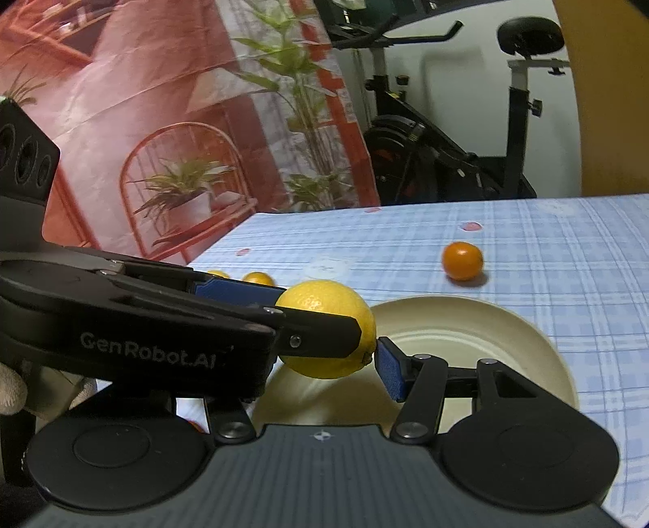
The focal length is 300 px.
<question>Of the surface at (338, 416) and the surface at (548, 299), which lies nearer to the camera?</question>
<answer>the surface at (338, 416)</answer>
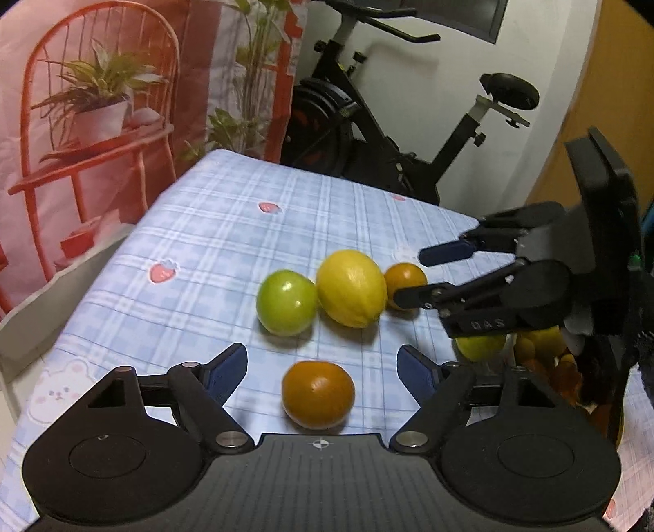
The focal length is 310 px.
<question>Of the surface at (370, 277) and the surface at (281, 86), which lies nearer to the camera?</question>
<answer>the surface at (370, 277)</answer>
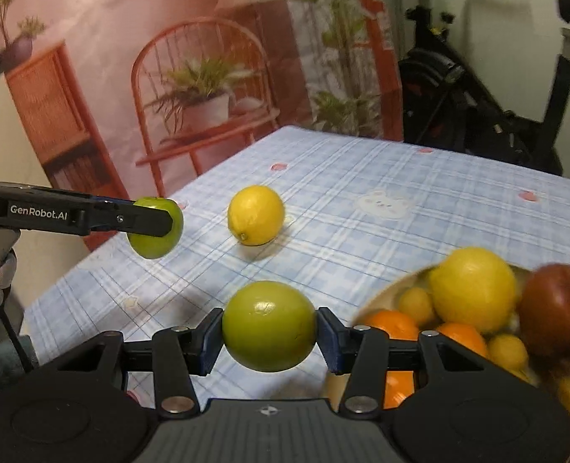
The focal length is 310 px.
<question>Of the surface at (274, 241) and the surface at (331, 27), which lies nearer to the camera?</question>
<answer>the surface at (274, 241)</answer>
